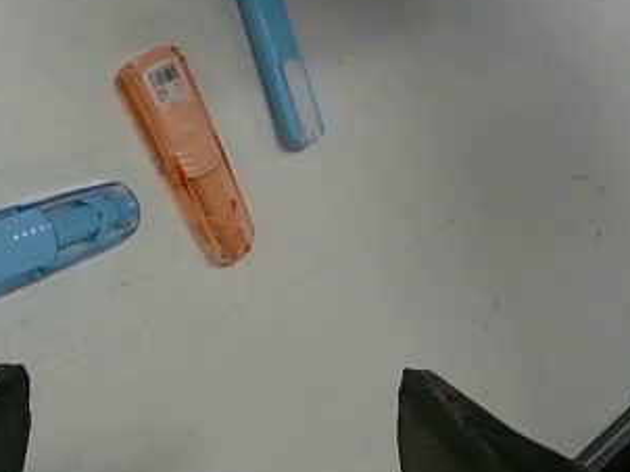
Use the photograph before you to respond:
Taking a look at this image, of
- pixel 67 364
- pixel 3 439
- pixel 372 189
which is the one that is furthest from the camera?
pixel 372 189

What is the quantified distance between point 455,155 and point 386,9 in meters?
0.08

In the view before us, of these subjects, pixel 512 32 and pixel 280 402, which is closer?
pixel 280 402

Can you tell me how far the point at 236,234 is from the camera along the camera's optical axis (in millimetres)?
321

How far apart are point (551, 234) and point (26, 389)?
370 millimetres

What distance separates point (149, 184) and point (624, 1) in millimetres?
358

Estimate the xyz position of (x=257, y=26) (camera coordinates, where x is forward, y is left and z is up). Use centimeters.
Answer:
(33.8, 2.4, 8.5)

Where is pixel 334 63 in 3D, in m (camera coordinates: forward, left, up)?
(0.374, -0.008, 0.076)

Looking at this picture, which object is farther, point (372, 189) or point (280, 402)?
point (372, 189)

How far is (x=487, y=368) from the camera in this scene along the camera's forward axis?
1.388ft

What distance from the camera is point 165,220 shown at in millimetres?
311

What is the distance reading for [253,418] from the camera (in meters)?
0.33

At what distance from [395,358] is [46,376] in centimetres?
16.9

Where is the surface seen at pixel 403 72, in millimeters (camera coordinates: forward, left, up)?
(401, -41, 77)

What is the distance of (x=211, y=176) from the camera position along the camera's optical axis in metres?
0.31

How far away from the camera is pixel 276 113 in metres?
0.35

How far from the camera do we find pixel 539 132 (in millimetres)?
466

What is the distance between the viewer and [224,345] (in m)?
0.32

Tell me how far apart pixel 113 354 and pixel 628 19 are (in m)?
0.40

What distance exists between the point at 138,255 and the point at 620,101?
13.46 inches

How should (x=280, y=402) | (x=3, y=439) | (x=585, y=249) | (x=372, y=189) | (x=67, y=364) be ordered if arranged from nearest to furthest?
(x=3, y=439) < (x=67, y=364) < (x=280, y=402) < (x=372, y=189) < (x=585, y=249)

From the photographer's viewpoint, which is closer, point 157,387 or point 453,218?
point 157,387

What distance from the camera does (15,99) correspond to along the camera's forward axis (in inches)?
10.92
